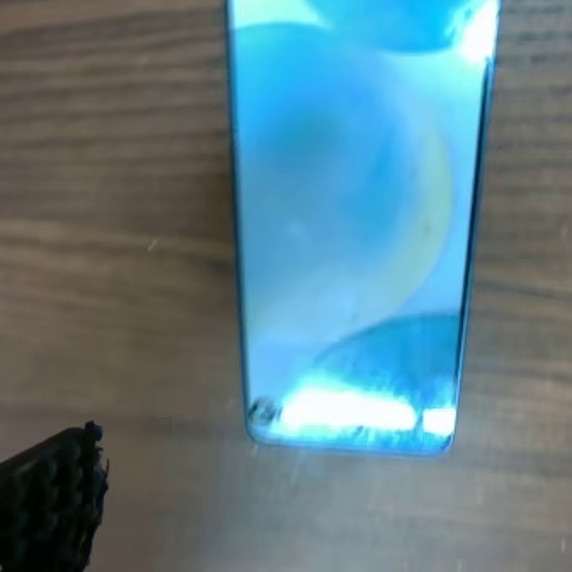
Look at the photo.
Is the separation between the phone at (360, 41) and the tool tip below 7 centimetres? No.
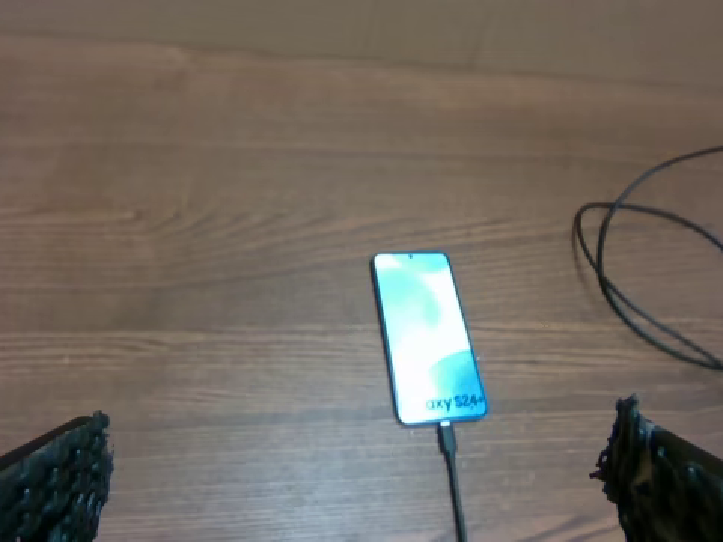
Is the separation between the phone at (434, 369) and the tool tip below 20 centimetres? No.
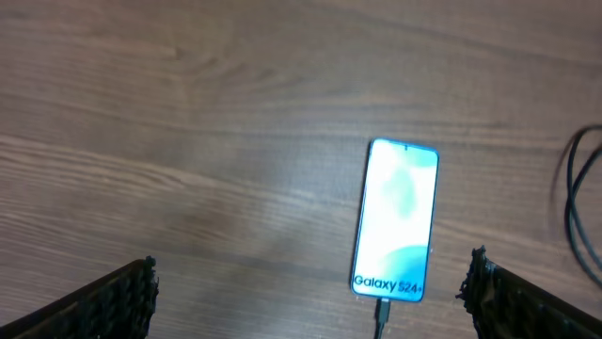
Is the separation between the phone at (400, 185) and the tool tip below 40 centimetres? Yes.
